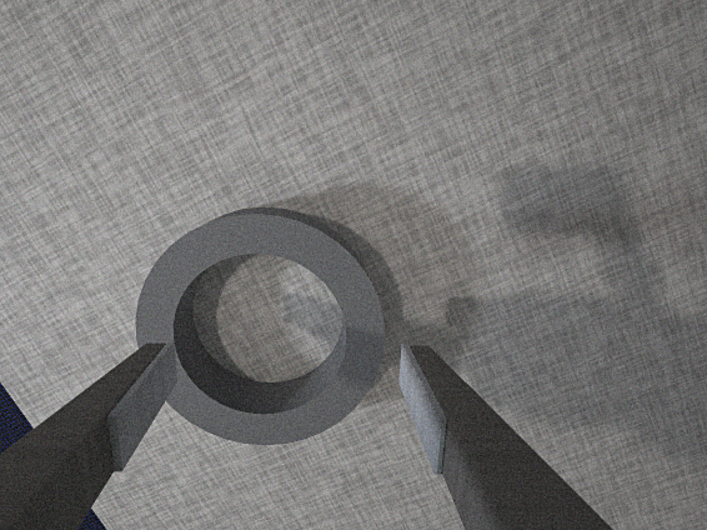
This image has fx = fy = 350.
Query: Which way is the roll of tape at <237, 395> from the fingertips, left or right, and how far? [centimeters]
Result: left: 2.9
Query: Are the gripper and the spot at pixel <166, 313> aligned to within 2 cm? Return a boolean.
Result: false
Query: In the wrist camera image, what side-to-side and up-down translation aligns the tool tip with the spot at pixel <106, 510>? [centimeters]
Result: left: 11.2, down: 13.6
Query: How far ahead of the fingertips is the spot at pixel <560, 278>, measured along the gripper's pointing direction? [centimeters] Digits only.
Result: 6.1
